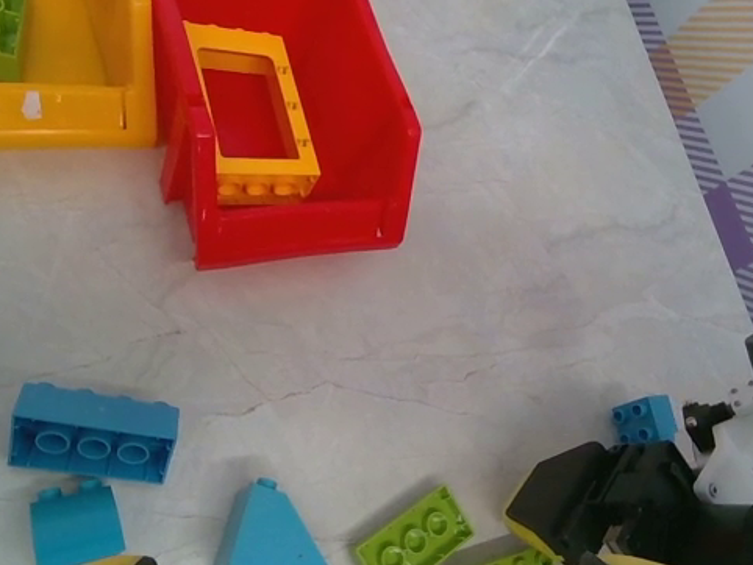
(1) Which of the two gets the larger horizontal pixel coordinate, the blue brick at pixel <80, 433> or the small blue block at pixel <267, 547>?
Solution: the small blue block
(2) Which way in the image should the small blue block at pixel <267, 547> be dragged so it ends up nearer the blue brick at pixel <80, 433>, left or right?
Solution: left
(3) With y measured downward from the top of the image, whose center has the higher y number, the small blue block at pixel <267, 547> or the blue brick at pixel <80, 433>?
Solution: the small blue block
